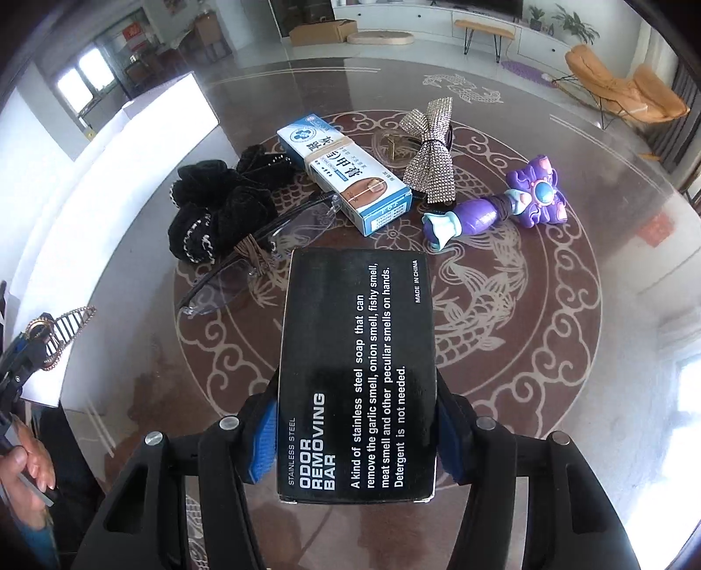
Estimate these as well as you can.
(1) Please determine whether pixel (x=573, y=375) is closer to the camera than pixel (x=505, y=112). Yes or no?
Solution: yes
(2) Please determine whether pixel (x=136, y=215) is closer to the camera than pixel (x=328, y=507). Yes or no?
Solution: no
(3) Please determine whether pixel (x=165, y=154) is closer to the camera than pixel (x=310, y=135). Yes or no?
Solution: no
(4) pixel (x=201, y=248) further than 7.5 cm from cam
Yes or no?
Solution: yes
